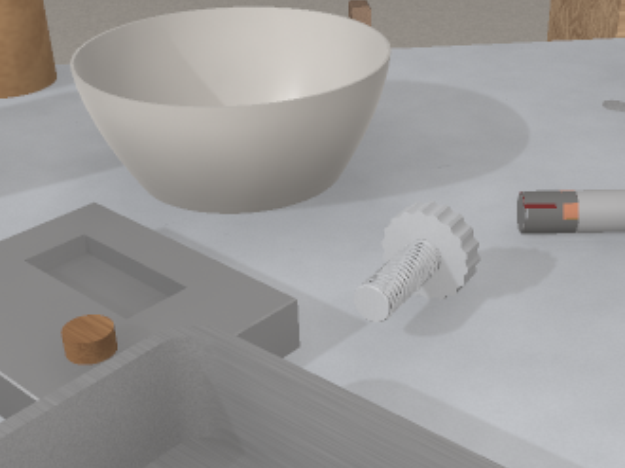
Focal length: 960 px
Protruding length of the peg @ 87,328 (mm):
6
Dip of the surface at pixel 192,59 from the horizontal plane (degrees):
70
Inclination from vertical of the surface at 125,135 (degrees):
18
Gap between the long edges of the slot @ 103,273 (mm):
21
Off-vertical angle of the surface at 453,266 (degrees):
0
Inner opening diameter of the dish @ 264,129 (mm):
112
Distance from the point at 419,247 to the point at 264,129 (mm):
68
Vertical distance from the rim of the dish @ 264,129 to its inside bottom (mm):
42
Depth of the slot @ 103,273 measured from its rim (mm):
7
